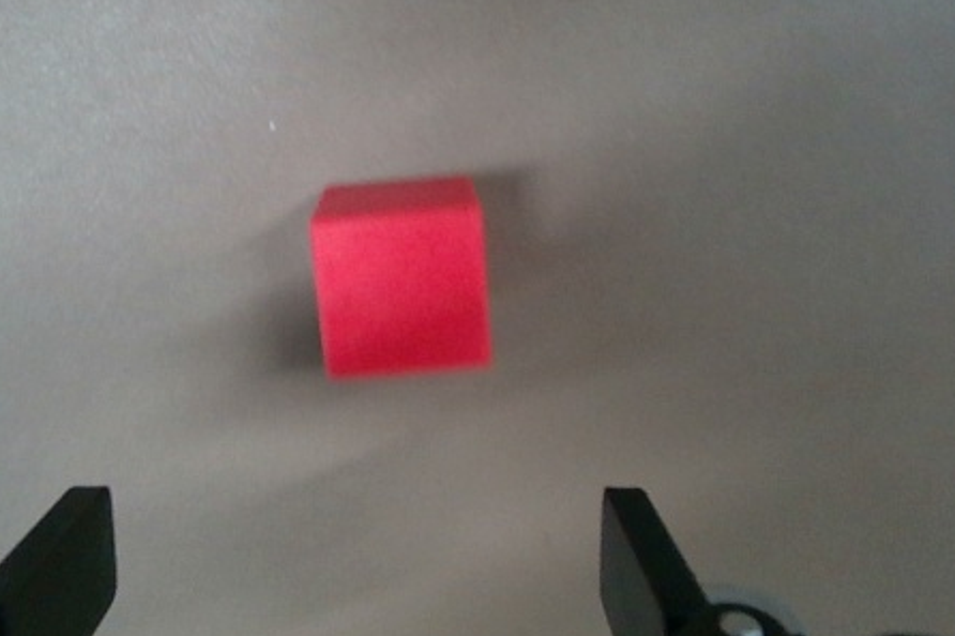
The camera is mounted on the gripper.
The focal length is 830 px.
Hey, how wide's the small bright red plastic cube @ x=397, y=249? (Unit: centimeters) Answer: It measures about 3.4 cm.
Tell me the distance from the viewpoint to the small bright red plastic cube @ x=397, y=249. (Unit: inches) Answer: Maybe 6.5 in.
